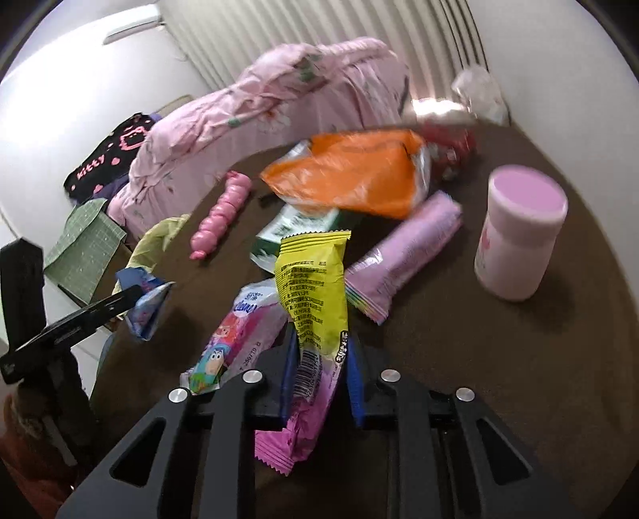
depth at the lidded cup at (518,235)	9 cm
more distant of the spot at (356,236) / the tube-shaped packet at (403,251)	the spot at (356,236)
the spot at (429,95) distance from lens	159 cm
